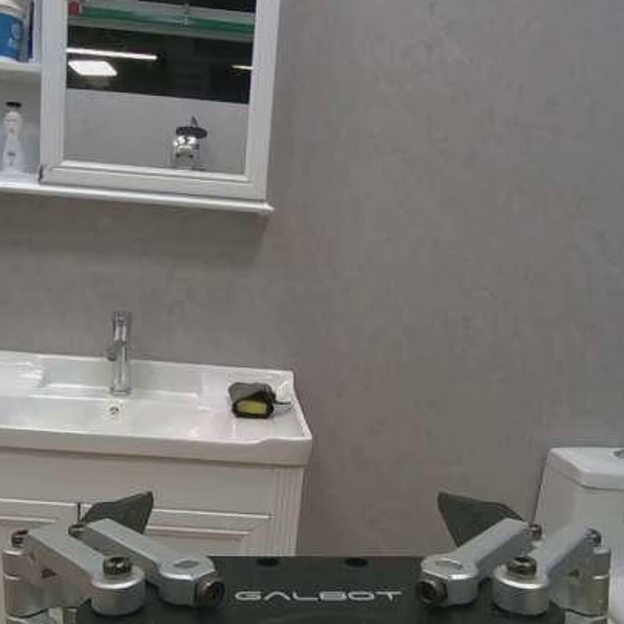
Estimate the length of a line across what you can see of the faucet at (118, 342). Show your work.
Physical size ≈ 19.3 cm
Opposite edges: (118, 311), (118, 394)
Size in the image = 394 - 311 = 83 px
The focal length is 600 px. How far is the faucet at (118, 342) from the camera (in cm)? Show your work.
Depth = focal length * physical size / size in the image = 600 * 19.3 / 83 = 139.5 cm
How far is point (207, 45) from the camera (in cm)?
126.8
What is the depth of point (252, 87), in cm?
125.9
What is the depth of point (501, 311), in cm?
149.9
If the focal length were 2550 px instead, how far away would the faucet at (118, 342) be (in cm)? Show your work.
Depth = focal length * physical size / size in the image = 2550 * 19.3 / 83 = 593.0 cm
